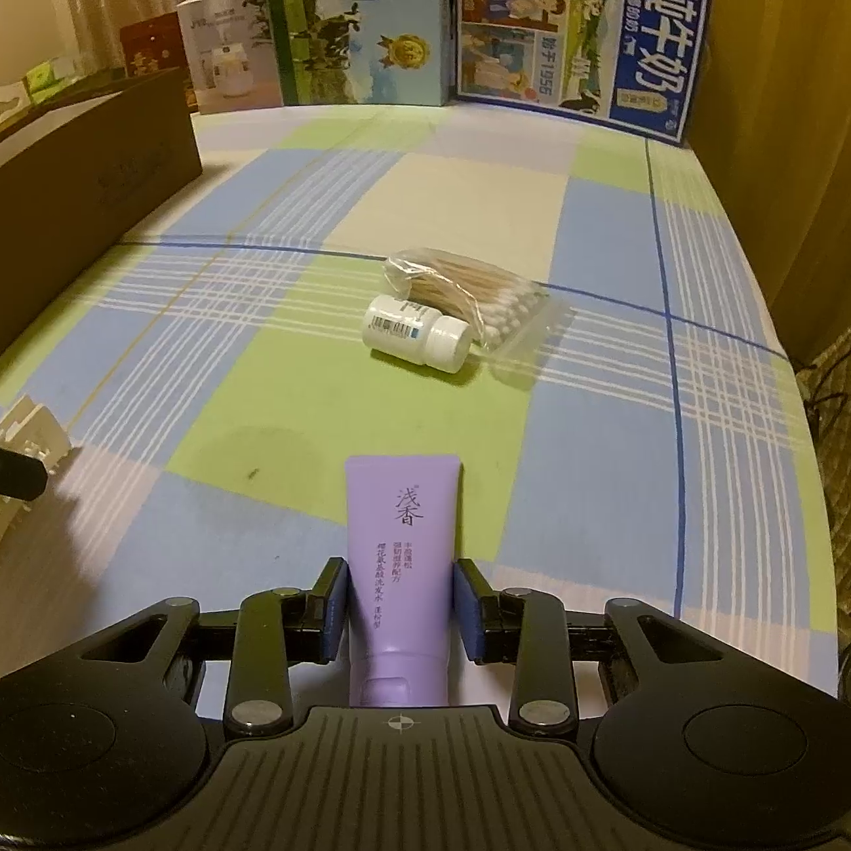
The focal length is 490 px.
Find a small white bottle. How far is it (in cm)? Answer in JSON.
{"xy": [414, 332], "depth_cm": 21.7}
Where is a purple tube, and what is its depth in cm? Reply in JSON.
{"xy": [399, 498], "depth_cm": 15.5}
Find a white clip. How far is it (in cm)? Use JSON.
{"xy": [42, 436], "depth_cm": 19.0}
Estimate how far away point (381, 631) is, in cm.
12.6
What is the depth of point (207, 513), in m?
0.191
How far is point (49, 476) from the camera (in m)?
0.204
